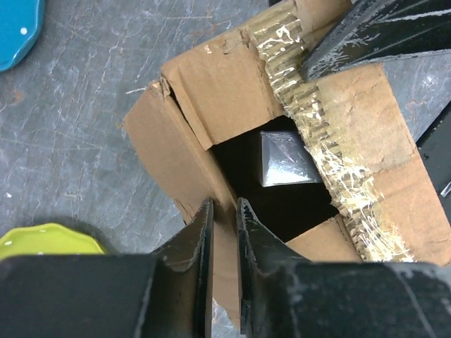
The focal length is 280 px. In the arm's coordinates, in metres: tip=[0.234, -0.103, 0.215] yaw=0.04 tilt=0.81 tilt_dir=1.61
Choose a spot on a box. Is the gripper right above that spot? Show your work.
Box: pixel (212, 96)
Spot straight below the gripper: (226, 204)
Error right in the image: about -0.006 m
Error up in the image: about 0.056 m
Image right, in the arm's axes = (cos(yaw), sin(yaw)) = (cos(0.04), sin(0.04)) = (0.999, 0.040)
Image up, in the arm's axes = (-sin(yaw), cos(yaw)) = (-0.040, 0.999)
Move = error right * image right + error up * image up = -0.006 * (0.999, 0.040) + 0.056 * (-0.040, 0.999) = (-0.008, 0.056) m
New position = tip + move = (0.234, -0.103) + (-0.008, 0.056) = (0.226, -0.047) m
Distance to move = sqrt((-0.008)^2 + 0.056^2) = 0.057 m
Lined up (within 0.02 m)? 0.057 >= 0.02, so no
